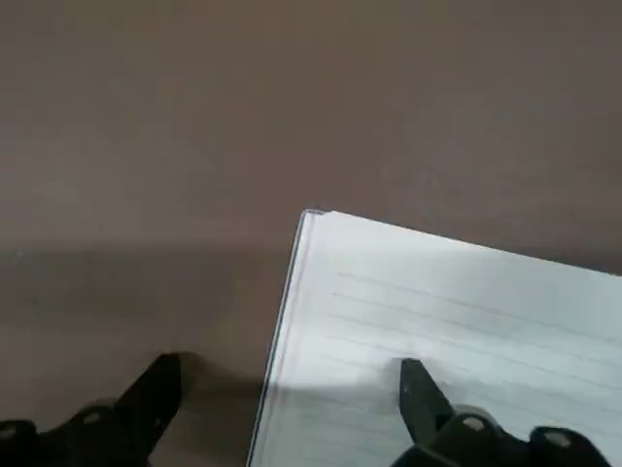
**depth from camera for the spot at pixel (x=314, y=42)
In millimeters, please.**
About 147 mm.

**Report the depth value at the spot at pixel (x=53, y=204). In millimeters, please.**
About 150 mm.

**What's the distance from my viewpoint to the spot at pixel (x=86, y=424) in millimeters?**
About 93 mm.

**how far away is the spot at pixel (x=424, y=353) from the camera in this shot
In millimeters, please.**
About 141 mm.

